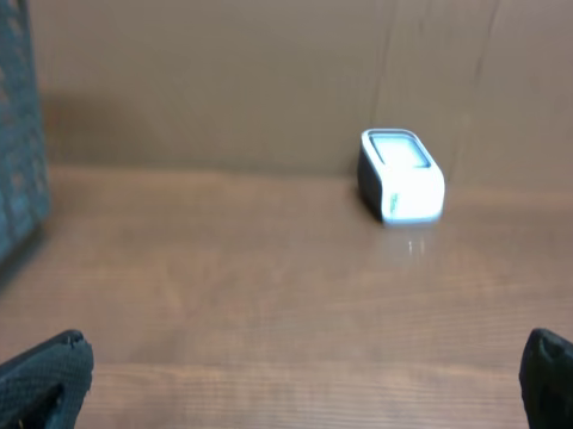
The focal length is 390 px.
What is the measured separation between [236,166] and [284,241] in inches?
8.93

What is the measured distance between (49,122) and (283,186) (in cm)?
37.8

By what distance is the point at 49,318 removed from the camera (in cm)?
33.1

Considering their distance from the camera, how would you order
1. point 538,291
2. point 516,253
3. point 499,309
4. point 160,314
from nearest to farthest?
1. point 160,314
2. point 499,309
3. point 538,291
4. point 516,253

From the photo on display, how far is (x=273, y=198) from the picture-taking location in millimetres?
555

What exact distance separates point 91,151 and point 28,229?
28.3cm

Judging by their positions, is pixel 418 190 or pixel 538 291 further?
pixel 418 190

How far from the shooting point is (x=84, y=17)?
540 mm

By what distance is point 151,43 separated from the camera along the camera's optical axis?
55.4 centimetres

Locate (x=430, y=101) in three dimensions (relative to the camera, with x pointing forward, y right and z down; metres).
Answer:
(0.585, 0.220, -0.173)

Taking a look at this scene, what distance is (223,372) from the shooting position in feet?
0.97

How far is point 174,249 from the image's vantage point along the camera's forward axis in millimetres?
431

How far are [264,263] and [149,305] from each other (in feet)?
0.40

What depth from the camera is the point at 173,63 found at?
566mm

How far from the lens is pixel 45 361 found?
0.08 m

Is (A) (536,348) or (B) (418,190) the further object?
(B) (418,190)

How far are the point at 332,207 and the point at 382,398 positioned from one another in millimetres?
296

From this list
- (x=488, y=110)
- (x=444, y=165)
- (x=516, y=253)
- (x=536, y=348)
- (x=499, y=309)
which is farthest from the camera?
(x=444, y=165)

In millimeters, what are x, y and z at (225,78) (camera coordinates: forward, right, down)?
(574, -90, -201)

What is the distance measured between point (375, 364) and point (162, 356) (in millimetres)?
168

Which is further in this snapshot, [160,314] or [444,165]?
[444,165]

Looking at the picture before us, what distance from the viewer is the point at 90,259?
40.7 centimetres

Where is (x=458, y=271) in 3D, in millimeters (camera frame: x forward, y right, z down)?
(424, 192, 63)
